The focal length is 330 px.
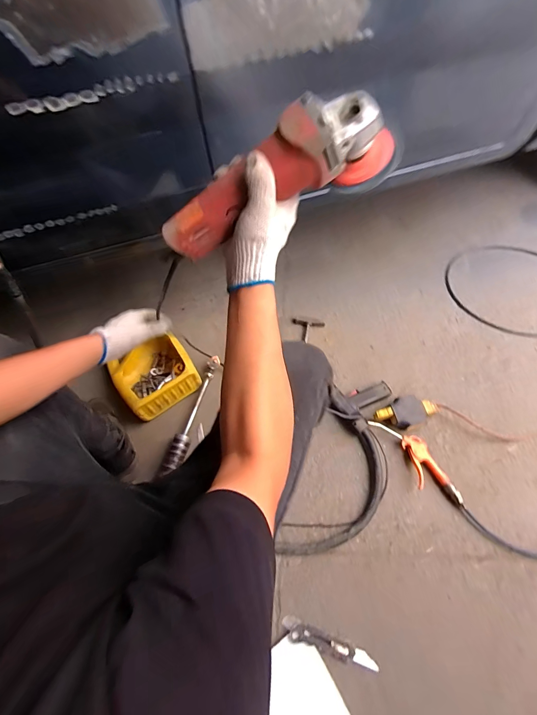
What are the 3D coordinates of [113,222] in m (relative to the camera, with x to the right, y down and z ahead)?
(-0.329, -0.285, 0.690)

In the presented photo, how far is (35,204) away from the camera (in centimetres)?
61.7

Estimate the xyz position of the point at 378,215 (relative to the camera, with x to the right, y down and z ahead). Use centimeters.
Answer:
(39.2, -50.7, 115.6)

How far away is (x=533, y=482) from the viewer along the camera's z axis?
0.794 meters

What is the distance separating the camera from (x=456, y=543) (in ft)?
2.394

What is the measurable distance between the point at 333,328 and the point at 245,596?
0.905m

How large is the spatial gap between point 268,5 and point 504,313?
1059 millimetres

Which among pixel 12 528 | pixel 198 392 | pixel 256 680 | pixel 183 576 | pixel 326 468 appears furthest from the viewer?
pixel 198 392

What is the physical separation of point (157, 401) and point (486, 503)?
86.0 centimetres

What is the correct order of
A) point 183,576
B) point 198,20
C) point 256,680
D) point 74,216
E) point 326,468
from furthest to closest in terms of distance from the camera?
point 326,468
point 74,216
point 198,20
point 183,576
point 256,680

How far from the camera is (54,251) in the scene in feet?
2.303

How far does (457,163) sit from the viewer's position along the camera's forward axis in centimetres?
86.6

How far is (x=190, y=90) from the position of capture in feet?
1.765

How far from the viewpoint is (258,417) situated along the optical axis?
345 mm

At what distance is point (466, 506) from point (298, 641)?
18.95 inches

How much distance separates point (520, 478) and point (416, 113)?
0.881m

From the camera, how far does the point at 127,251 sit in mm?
779

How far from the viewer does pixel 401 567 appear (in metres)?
0.730

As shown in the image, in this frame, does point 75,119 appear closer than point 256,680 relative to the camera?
No

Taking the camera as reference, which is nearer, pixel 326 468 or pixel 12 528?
pixel 12 528

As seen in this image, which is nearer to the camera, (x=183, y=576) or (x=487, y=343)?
(x=183, y=576)

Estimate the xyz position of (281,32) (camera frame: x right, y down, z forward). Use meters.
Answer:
(0.020, -0.505, 0.504)

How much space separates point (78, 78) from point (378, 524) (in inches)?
39.94
